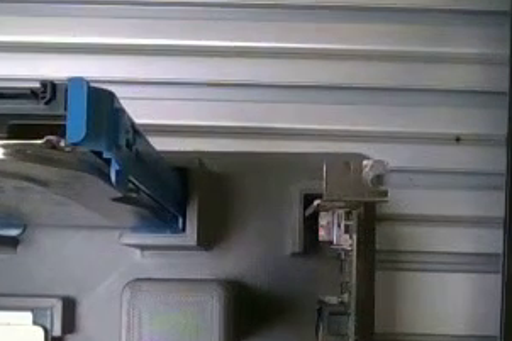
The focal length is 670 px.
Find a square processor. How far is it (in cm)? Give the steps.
Location: (177, 326)
Endpoints: (122, 333), (229, 335)
Size in the image = sqrt((229 - 122)^2 + (335 - 333)^2) = 107 px
True size: about 2.8 cm
Depth = focal length * true size / size in the image = 670 * 2.8 / 107 = 17.5 cm
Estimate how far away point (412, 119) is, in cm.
32.5
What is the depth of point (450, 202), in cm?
32.3
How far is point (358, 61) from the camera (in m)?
0.327
